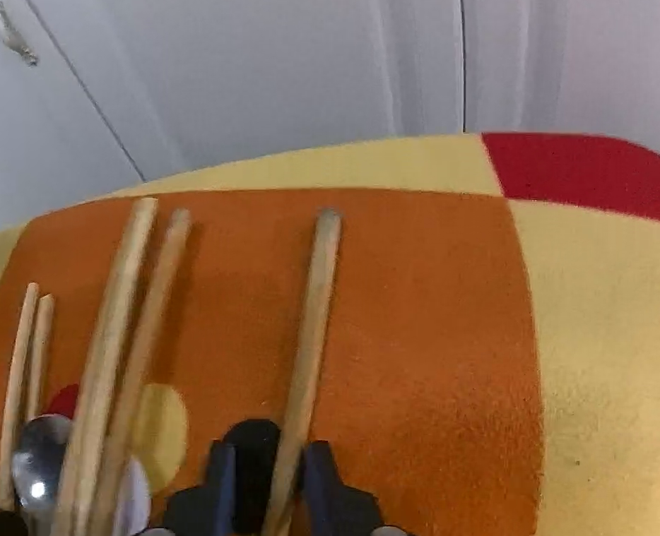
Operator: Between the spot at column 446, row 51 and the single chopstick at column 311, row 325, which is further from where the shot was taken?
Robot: The spot at column 446, row 51 is further.
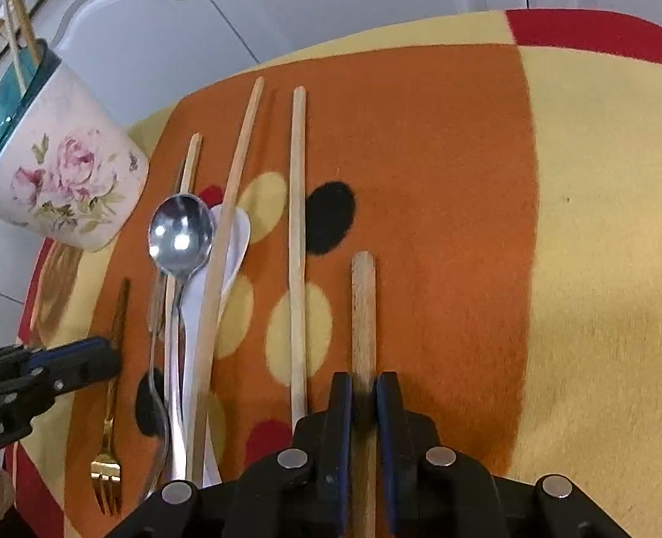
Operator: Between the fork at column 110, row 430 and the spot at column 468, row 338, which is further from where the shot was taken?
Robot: The fork at column 110, row 430 is further.
